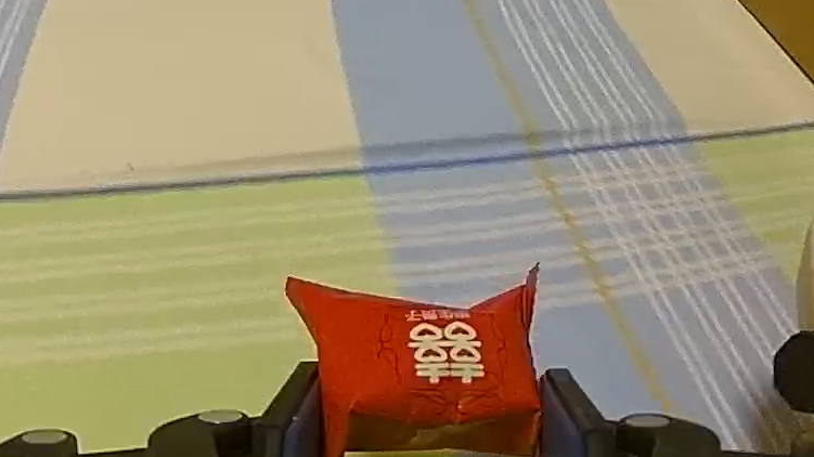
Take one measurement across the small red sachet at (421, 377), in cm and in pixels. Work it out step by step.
Real size ≈ 4.0 cm
Edge pixels: (320, 382), (535, 373)
Size in pixels = √((535 − 320)² + (382 − 373)²) = 215 px
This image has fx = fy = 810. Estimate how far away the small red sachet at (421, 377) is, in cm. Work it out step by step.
Depth = focal length × real size / size in pixels = 810 × 4.0 / 215 = 15.1 cm
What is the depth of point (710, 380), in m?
0.251
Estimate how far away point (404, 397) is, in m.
0.139
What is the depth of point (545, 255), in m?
0.286
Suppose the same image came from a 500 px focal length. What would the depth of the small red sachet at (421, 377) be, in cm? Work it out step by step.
Depth = focal length × real size / size in pixels = 500 × 4.0 / 215 = 9.3 cm
